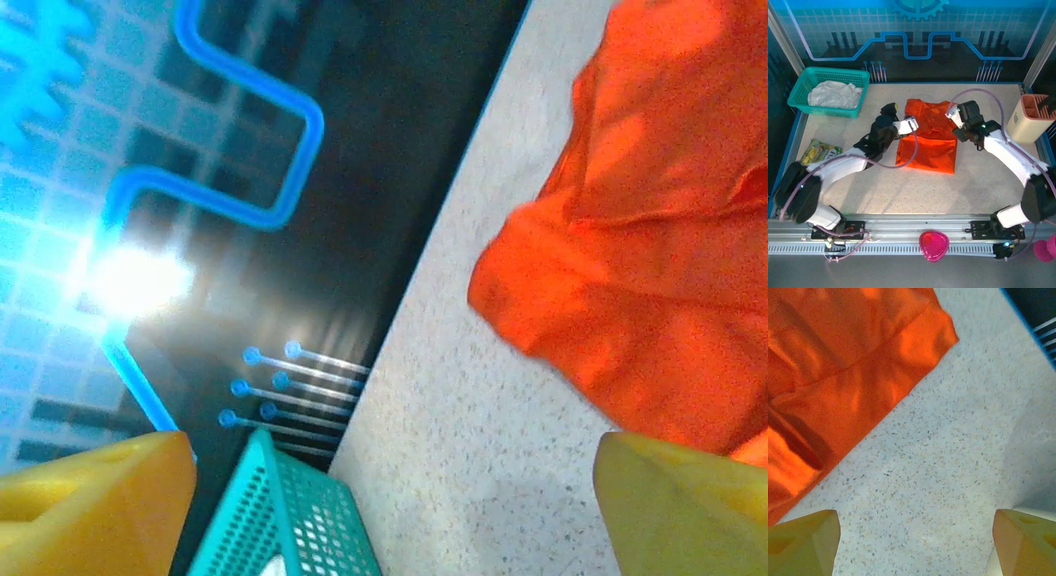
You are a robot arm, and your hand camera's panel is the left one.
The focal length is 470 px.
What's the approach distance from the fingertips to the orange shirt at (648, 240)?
19.2 cm
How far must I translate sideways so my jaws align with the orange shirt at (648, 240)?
15.1 cm to the right
